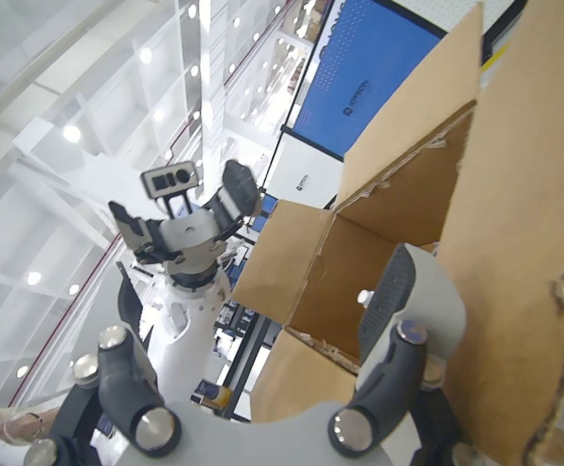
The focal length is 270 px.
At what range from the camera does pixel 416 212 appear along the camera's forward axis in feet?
1.341

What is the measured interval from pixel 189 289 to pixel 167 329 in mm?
98

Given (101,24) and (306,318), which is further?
(101,24)

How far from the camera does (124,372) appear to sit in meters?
0.066

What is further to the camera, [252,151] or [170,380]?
[252,151]

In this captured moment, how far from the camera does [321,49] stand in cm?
227.1

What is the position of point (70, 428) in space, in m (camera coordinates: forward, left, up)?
(0.060, 0.053, -0.049)

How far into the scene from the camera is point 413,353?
71 millimetres

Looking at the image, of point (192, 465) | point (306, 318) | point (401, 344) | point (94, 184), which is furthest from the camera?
point (94, 184)

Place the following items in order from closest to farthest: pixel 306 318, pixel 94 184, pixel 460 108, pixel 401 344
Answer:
pixel 401 344 < pixel 460 108 < pixel 306 318 < pixel 94 184

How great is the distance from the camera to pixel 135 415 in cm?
5.8

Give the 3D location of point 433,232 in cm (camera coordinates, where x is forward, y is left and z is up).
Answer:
(43.7, -24.1, -0.3)

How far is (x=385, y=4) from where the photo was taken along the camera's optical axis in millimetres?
1825

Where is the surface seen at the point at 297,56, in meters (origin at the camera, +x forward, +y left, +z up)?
(6.714, -0.380, 4.462)

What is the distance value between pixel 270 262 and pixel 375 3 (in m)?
2.250

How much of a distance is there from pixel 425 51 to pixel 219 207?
2.462 metres

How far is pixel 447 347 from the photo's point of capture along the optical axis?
0.260 ft

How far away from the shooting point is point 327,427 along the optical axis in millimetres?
59

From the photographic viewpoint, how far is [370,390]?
0.215 ft

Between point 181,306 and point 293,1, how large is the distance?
26.927ft

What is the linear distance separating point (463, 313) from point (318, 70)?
2814 mm

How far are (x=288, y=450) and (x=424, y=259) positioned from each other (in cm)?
6.9
